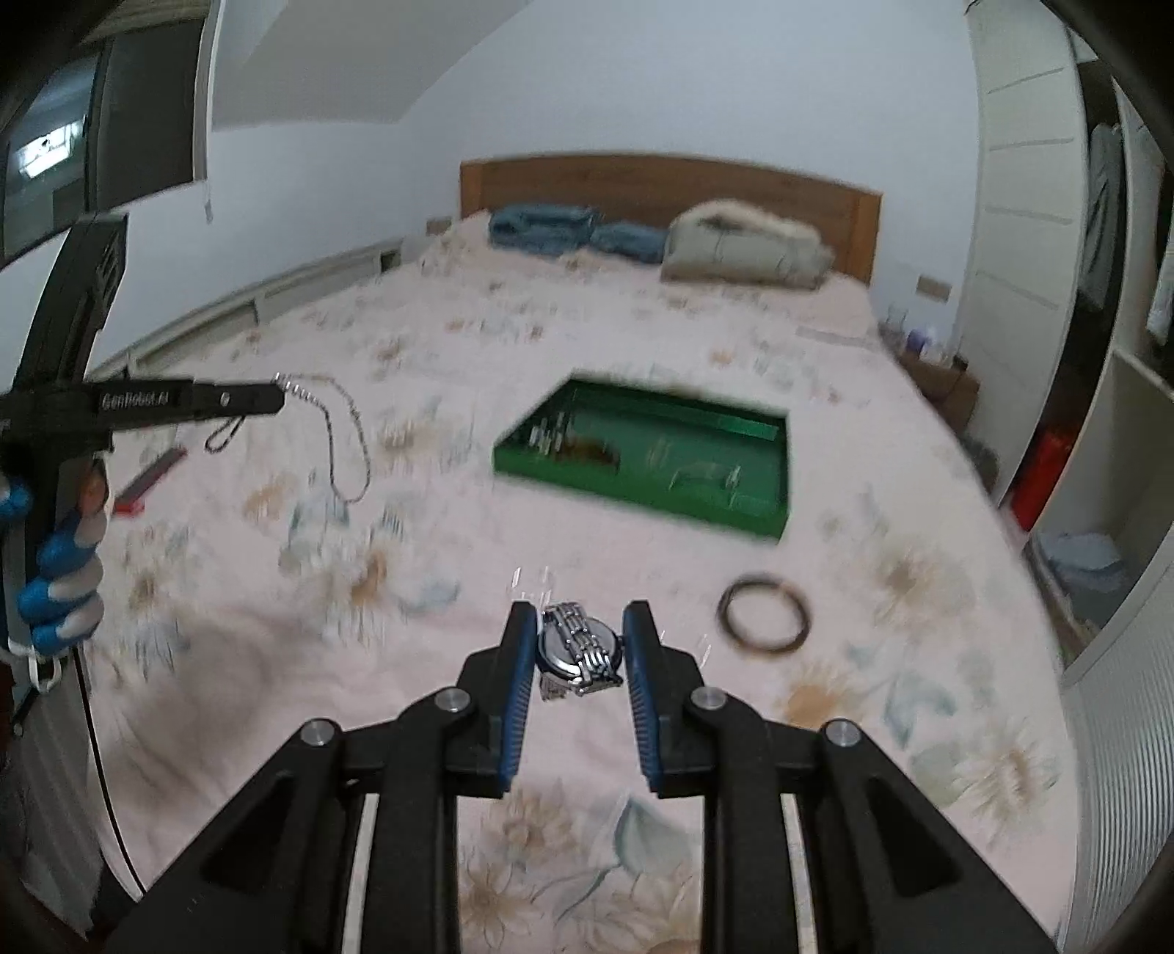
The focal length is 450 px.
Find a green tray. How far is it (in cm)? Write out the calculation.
Pixel: (711, 461)
Edge pixels: (525, 416), (788, 477)
Size in the image = √((788 − 525)² + (477 − 416)²) = 270 px
True size ≈ 30.7 cm
Distance = focal length × true size / size in the image = 450 × 30.7 / 270 = 51.2 cm
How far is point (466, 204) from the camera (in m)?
1.79
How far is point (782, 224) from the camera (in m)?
1.18
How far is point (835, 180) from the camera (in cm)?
121.1
